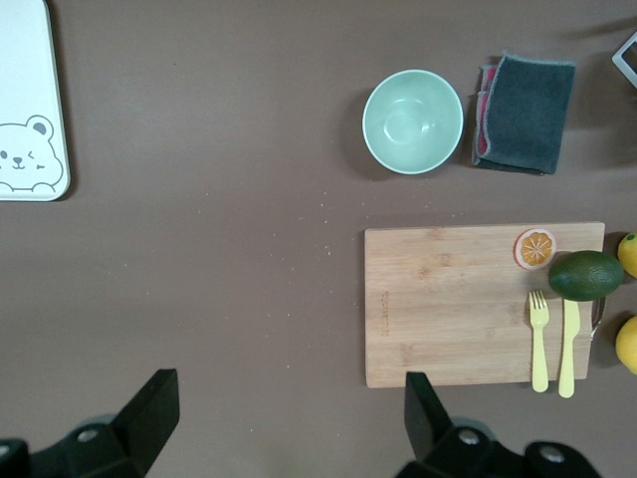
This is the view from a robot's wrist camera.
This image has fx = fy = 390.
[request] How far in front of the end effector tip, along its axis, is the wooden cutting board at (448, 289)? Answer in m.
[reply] 0.366
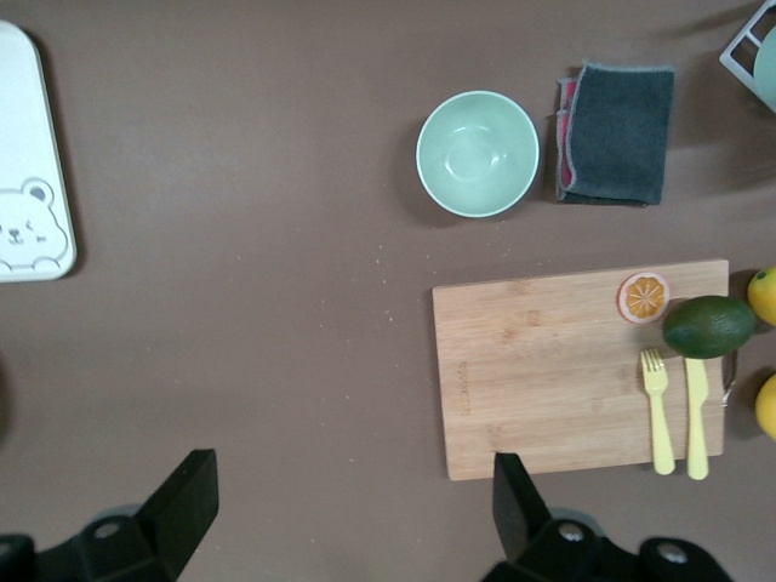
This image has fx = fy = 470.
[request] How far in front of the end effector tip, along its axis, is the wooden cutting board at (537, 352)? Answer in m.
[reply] 0.361
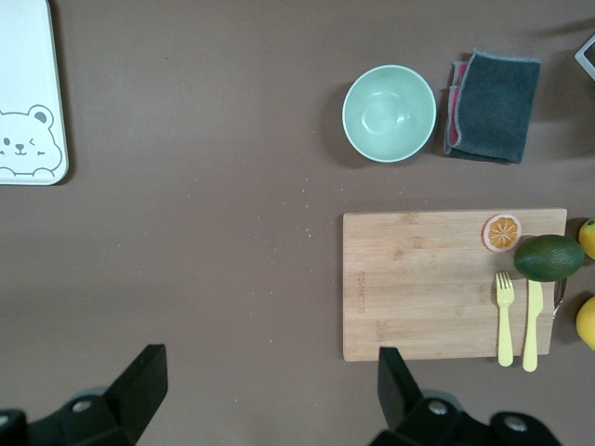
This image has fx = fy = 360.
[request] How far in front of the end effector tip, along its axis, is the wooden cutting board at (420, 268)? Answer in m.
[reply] 0.366
